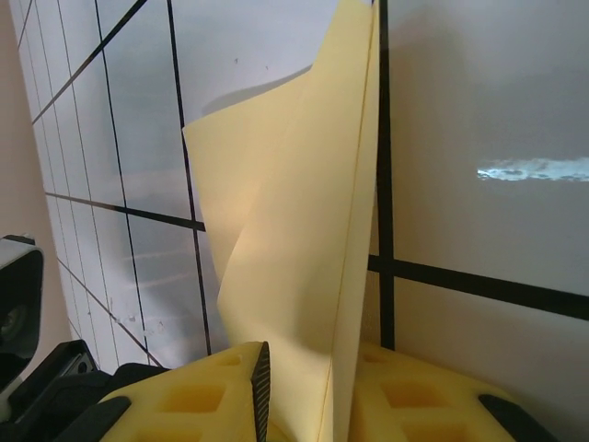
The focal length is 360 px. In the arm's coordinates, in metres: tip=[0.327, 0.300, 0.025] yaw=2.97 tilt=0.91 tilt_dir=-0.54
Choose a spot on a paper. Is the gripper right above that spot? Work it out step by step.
Paper: at (294, 230)
Spot straight below the gripper: (310, 355)
Error right in the image ≈ -0.004 m
Error up in the image ≈ 0.033 m
Image right, in the arm's axes = (cos(yaw), sin(yaw)) = (cos(2.97), sin(2.97)) = (-0.985, 0.171)
Image up, in the arm's axes = (-sin(yaw), cos(yaw)) = (-0.171, -0.985)
Move = error right × image right + error up × image up = -0.004 × (-0.985, 0.171) + 0.033 × (-0.171, -0.985) = (-0.002, -0.033) m
Target = tip + move = (0.327, 0.300) + (-0.002, -0.033) = (0.325, 0.267) m
Length of the move = √((-0.002)² + (-0.033)²) = 0.033 m
Lined up (within 0.02 m)? 0.033 ≥ 0.02, so no
